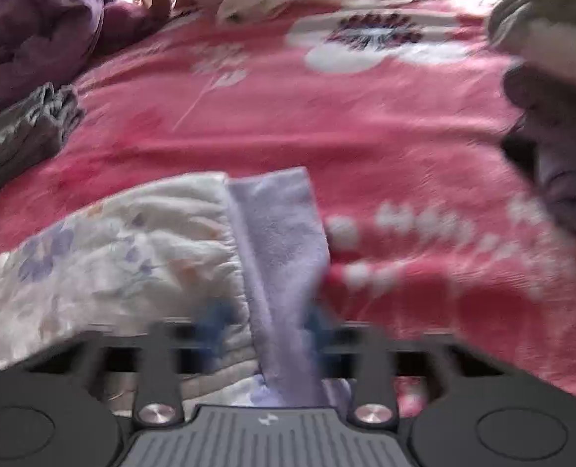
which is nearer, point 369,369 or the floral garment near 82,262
Point 369,369
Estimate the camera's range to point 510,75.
15.9 centimetres
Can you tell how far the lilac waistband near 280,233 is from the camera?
18.2 centimetres
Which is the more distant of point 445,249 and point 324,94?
Point 324,94
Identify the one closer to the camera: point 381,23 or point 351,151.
Point 351,151
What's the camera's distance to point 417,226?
18.0 centimetres
